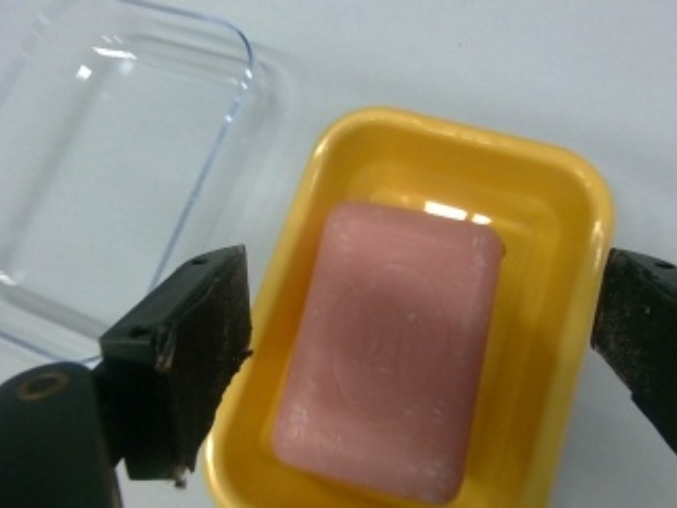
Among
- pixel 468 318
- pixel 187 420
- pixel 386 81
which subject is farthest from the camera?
pixel 386 81

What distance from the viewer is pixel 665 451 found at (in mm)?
137

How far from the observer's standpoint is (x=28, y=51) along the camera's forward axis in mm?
224

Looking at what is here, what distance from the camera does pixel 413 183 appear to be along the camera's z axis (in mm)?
159

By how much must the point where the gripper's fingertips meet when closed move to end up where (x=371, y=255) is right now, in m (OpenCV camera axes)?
(-0.009, -0.006, 0.018)

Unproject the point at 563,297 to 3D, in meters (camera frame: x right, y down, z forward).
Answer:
(0.064, 0.012, 0.125)

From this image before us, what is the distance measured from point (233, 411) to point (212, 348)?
6.0cm

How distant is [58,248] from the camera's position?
198 mm

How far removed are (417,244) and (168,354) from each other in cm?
7.8

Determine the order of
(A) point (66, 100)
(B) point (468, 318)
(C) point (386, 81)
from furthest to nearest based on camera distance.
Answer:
(A) point (66, 100) → (C) point (386, 81) → (B) point (468, 318)

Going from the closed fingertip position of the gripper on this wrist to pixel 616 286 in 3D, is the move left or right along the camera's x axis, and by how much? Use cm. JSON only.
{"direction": "right", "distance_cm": 3.5}

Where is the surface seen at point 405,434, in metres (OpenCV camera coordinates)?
(0.017, 0.046, 0.117)

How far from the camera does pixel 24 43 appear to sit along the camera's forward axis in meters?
0.226

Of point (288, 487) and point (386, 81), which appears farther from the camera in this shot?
point (386, 81)

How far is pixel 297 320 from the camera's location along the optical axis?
145 millimetres

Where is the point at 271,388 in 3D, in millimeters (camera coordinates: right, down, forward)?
(-20, 41, 144)

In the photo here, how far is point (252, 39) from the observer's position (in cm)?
20.3

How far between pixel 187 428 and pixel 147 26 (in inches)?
7.95

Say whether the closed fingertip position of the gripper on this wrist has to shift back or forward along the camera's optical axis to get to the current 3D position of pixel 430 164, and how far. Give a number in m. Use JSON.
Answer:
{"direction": "forward", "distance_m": 0.041}

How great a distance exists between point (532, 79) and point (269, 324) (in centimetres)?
13.6

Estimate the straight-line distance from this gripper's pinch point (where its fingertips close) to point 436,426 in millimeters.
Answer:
39

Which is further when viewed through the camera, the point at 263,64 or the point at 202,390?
the point at 263,64

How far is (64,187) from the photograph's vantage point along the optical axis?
0.204m

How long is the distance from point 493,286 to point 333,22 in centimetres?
13.9

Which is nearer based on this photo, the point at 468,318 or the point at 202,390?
the point at 202,390

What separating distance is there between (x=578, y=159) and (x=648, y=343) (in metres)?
0.071

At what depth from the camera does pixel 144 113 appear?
20.5 cm
